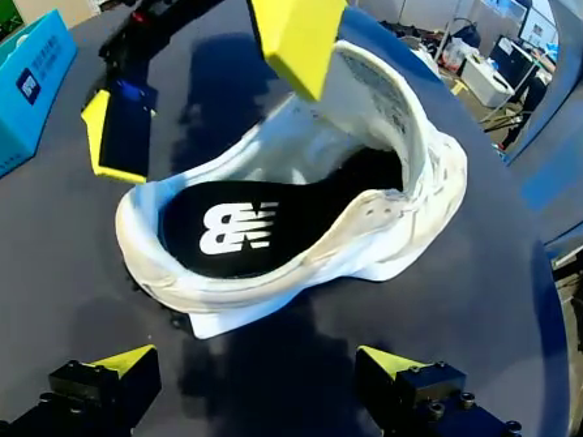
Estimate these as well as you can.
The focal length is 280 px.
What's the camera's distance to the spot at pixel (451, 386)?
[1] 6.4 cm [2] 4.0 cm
[1]
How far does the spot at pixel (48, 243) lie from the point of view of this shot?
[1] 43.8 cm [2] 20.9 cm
[2]
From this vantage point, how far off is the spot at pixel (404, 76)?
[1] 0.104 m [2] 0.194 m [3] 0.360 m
[3]
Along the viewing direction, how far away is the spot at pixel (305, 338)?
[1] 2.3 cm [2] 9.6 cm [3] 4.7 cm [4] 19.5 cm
[4]
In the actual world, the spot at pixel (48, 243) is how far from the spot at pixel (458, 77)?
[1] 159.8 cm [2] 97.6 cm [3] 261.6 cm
[3]
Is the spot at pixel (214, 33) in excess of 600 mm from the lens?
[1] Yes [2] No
[2]
